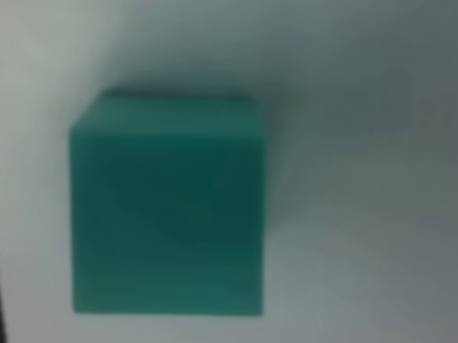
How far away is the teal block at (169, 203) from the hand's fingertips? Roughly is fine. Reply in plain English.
The separation between the fingertips and the teal block at (169, 203) measures 4 centimeters.
